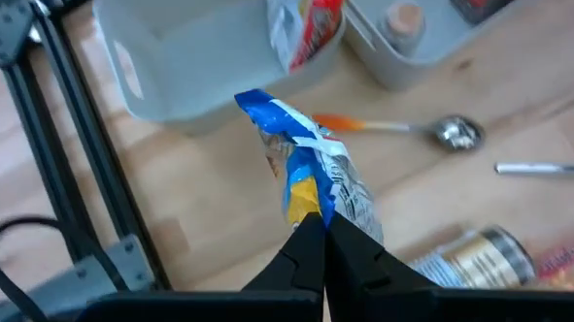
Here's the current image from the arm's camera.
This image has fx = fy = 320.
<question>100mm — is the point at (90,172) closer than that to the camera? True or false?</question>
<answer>False.</answer>
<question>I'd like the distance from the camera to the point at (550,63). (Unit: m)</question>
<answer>It's about 0.303m away.</answer>
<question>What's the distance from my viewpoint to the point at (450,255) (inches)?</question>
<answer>Roughly 9.8in.</answer>
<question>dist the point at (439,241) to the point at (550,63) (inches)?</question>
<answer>About 8.1in, straight-line.</answer>
